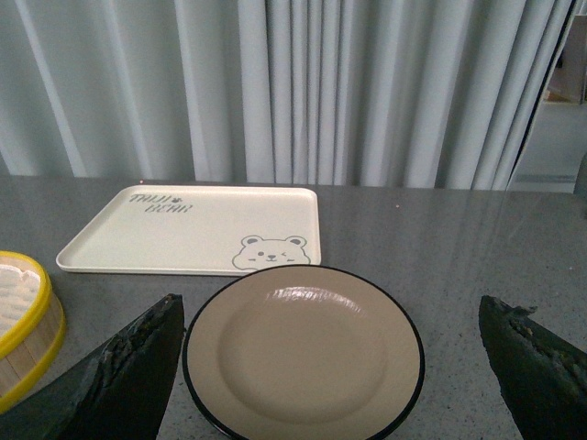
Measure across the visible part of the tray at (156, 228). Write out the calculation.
Real size ~ 37.8 cm
Edges: (83, 228), (318, 232)
Apparent size = sqrt((318 - 83)**2 + (232 - 228)**2) = 235 px
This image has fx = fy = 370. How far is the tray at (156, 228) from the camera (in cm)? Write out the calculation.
Distance from the camera = focal length * real size / apparent size = 370 * 37.8 / 235 = 59.5 cm
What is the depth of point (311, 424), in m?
0.30
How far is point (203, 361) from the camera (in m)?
0.34
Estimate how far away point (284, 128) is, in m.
0.69
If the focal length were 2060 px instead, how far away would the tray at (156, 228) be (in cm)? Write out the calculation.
Distance from the camera = focal length * real size / apparent size = 2060 * 37.8 / 235 = 331.4 cm
